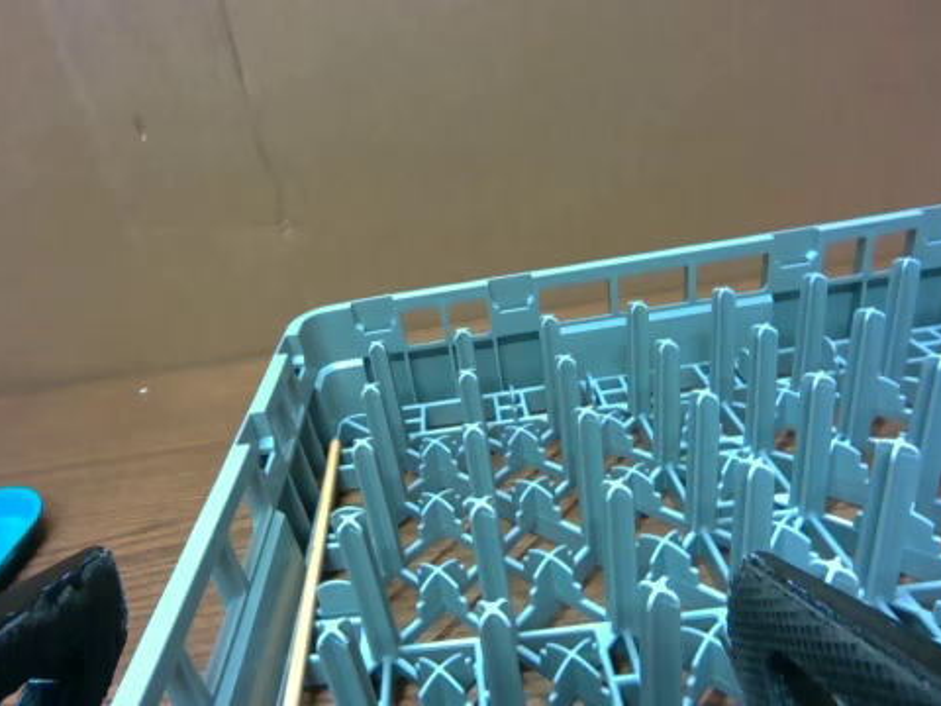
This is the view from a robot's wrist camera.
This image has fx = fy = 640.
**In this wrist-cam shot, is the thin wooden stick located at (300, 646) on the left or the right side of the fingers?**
left

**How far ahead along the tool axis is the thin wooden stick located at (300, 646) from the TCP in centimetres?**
13.2

